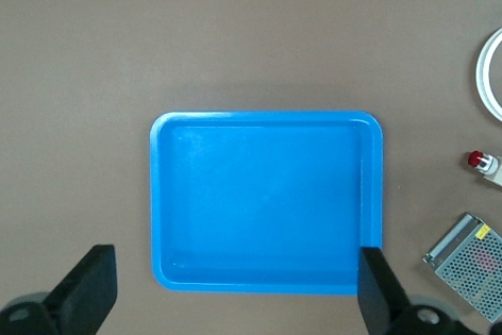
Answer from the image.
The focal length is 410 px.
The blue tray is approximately 33 centimeters in width.
